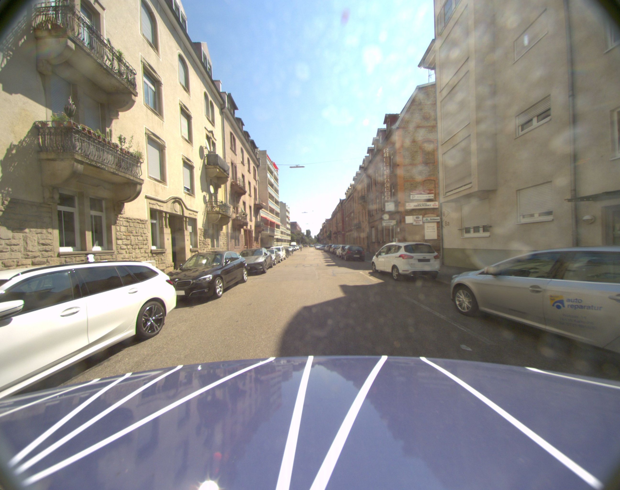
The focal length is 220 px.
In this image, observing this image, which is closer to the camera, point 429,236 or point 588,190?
point 588,190

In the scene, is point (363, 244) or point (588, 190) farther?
point (363, 244)

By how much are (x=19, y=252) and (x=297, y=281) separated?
27.5ft

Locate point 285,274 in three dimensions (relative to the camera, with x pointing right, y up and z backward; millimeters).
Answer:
(-1518, -1548, -12654)

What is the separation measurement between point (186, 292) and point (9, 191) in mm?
4943

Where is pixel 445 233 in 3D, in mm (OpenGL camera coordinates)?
(7912, 845, -12812)

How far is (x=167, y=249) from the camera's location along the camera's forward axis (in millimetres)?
11792

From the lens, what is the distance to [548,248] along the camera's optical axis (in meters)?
7.10

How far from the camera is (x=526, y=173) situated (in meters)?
7.76

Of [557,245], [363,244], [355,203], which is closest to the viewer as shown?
[557,245]

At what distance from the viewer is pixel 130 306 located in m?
3.64

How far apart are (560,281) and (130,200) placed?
1208cm

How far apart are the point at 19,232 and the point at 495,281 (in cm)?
1110

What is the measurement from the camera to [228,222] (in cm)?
1907

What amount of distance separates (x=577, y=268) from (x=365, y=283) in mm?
6575

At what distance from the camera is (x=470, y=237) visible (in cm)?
1087

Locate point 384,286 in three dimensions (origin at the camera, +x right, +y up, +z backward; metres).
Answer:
(2.78, -1.50, -8.29)

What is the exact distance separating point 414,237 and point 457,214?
27.2ft

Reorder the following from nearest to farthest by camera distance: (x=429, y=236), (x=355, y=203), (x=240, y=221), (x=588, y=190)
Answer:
(x=588, y=190) < (x=429, y=236) < (x=240, y=221) < (x=355, y=203)

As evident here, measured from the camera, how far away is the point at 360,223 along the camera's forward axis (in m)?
37.0

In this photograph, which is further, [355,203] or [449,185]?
[355,203]

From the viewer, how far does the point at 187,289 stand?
6314 millimetres

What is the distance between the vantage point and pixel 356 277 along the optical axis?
10.8 metres
